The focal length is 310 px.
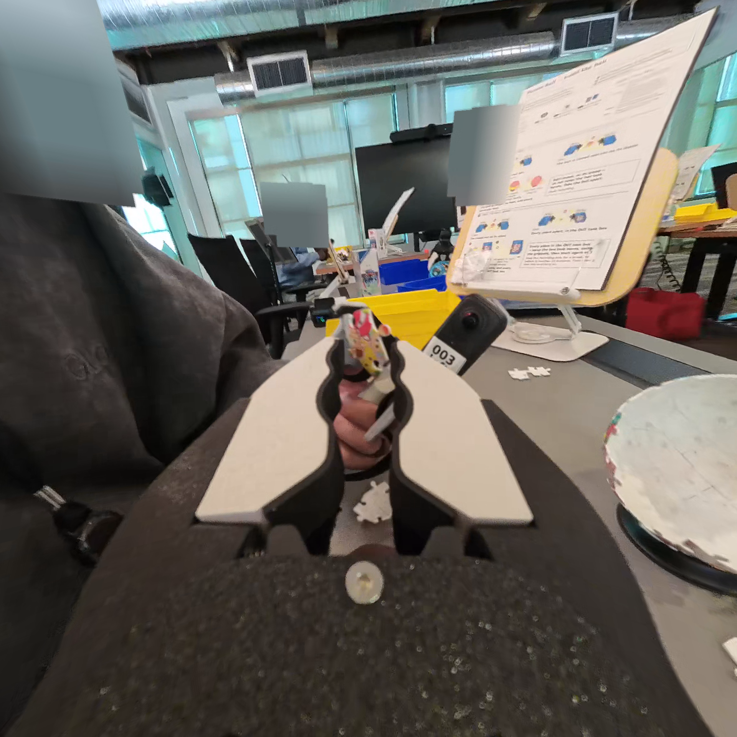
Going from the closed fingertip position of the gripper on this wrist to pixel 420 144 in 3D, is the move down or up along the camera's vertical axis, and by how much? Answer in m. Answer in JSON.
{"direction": "up", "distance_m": 2.511}

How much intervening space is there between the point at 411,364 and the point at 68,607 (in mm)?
252

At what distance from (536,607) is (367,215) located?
4.15 meters

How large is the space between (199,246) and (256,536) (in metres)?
1.43

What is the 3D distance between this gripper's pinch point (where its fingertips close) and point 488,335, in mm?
163

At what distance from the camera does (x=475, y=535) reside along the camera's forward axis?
62 mm

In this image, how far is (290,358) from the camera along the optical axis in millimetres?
769

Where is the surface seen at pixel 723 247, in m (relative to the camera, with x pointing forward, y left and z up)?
(1.954, -2.243, 0.763)

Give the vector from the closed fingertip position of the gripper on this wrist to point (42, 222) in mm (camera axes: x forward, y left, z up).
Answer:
(83, 239, 97)

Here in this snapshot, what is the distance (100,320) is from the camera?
10.17 inches

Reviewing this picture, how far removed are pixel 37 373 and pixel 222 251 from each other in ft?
4.51

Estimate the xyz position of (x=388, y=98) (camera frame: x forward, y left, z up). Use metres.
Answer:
(4.358, -0.284, 3.806)

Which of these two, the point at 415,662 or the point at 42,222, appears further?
the point at 42,222

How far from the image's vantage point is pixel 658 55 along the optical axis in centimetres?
47.9

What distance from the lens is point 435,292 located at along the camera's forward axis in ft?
2.63

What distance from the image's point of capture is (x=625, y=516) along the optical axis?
262mm

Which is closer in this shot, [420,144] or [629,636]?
[629,636]

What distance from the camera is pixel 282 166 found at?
4.70 m

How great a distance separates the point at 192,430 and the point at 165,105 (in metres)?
5.48

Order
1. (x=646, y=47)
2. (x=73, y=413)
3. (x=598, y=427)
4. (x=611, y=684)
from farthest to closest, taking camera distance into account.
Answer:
(x=646, y=47)
(x=598, y=427)
(x=73, y=413)
(x=611, y=684)

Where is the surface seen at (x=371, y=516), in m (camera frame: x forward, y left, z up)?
(0.298, -0.003, -0.142)

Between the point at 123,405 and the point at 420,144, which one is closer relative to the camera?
the point at 123,405

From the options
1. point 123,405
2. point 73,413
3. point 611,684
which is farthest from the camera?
point 123,405

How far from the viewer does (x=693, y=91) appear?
420.1cm

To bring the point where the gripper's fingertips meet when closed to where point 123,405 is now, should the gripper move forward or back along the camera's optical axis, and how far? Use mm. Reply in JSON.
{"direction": "forward", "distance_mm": 109}

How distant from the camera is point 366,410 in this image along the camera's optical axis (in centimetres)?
22.2

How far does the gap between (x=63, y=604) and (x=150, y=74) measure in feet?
18.73
